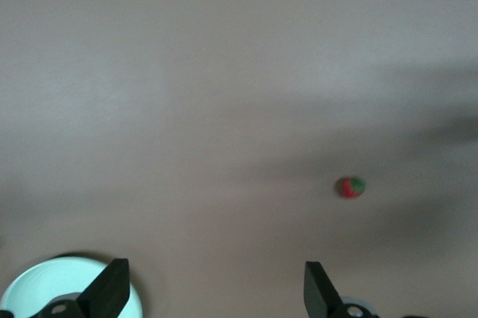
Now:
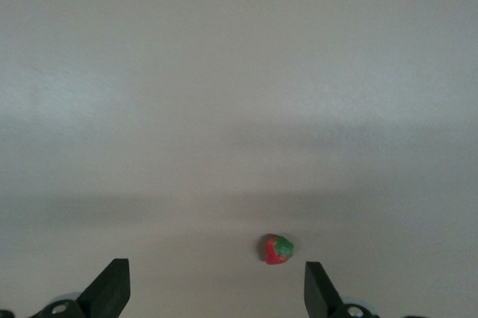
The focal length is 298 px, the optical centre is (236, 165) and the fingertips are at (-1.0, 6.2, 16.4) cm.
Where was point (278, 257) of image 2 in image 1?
[353, 193]
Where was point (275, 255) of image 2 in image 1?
[350, 192]
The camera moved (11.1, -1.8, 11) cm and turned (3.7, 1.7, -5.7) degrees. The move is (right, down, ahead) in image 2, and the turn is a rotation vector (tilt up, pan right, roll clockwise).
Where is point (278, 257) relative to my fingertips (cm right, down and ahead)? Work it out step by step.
Match in image 1: (353, 193)
Lens distortion: small
Corrected for the turn = (353, 193) rotated by (-3.7, -1.7, 5.7) degrees = (340, 223)
Disparity in x = 340 − 278 = 62 px
Pixels from centre = 340 − 236 = 104 px
Depth = (focal length × move right − pixels from centre × move ahead) ÷ disparity = (298 × 11.1 − 104 × 11) ÷ 62 = (3307.8 − 1144) ÷ 62 = 2163.8 ÷ 62 = 34.9 cm
Right of the camera = (x − centre x) × depth ÷ focal length = (278 − 236) × 34.9 ÷ 298 = 4.9 cm
Down from the camera = (y − centre y) × depth ÷ focal length = (257 − 165) × 34.9 ÷ 298 = 10.8 cm
From the fingertips = (right, down, depth) − fingertips = (4.9, 10.8, 34.9) − (-1.0, 6.2, 16.4) = (5.9, 4.6, 18.5) cm
Is that point where the fingertips would close? no
